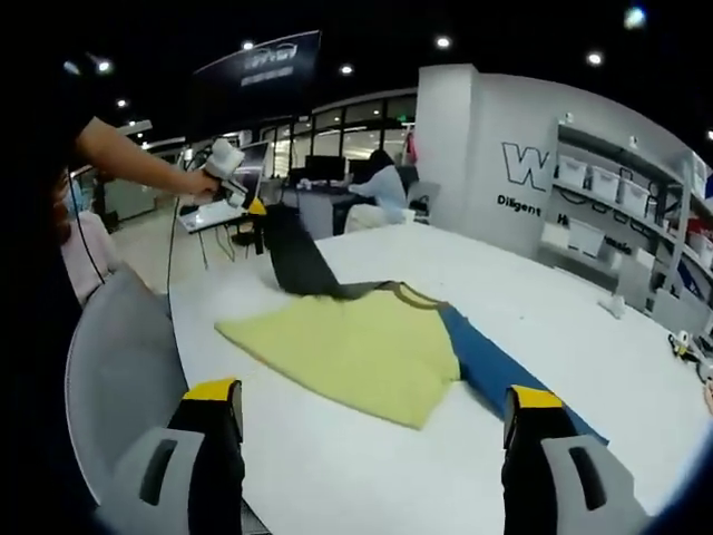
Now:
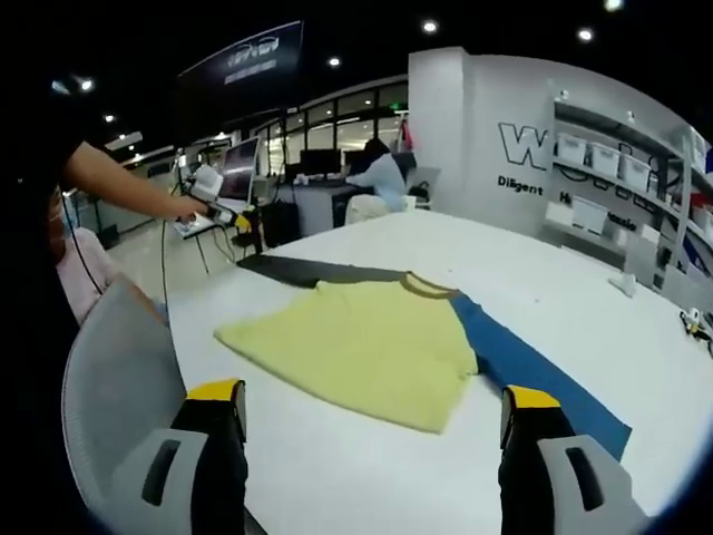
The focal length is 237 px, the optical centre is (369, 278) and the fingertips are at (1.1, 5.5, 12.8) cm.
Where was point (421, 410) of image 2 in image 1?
[406, 408]
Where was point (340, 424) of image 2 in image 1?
[331, 416]
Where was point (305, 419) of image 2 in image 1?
[299, 410]
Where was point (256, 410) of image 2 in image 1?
[253, 402]
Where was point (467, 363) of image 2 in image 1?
[450, 370]
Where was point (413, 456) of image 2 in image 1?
[397, 449]
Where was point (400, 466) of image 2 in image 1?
[385, 457]
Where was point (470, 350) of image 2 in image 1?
[454, 358]
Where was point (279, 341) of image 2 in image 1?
[276, 337]
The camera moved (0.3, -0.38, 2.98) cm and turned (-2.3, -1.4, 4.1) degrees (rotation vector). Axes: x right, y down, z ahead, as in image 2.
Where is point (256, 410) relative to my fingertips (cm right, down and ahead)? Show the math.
In image 1: (253, 402)
Lens distortion: too large to triangulate
Estimated depth ≈ 23.2 cm
Right of the camera ≈ -13.8 cm
Down from the camera ≈ 16.1 cm
From the fingertips = (right, down, depth) - fingertips = (-13.8, 16.1, 23.2) - (1.1, 5.5, 12.8) = (-14.9, 10.6, 10.4) cm
Between the fingers? no
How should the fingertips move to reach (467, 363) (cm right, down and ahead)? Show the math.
In image 1: (450, 370)
Lens distortion: too large to triangulate
Estimated depth ≈ 29.4 cm
Right of the camera ≈ 13.6 cm
Down from the camera ≈ 11.8 cm
From the fingertips = (right, down, depth) - fingertips = (13.6, 11.8, 29.4) - (1.1, 5.5, 12.8) = (12.5, 6.3, 16.6) cm
Between the fingers? no
